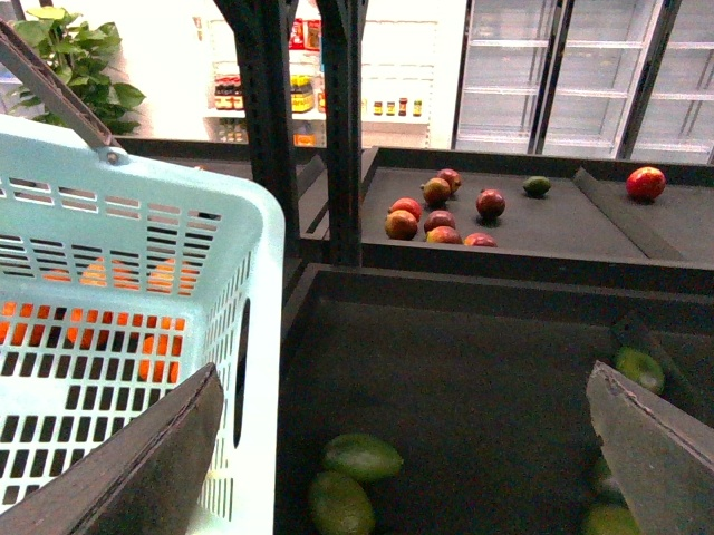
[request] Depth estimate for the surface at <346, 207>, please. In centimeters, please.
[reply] 80.7
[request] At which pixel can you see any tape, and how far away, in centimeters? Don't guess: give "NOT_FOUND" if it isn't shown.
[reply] NOT_FOUND
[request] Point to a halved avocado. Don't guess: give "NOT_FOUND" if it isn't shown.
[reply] NOT_FOUND
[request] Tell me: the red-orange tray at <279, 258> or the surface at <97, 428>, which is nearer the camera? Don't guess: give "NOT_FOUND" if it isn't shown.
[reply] NOT_FOUND
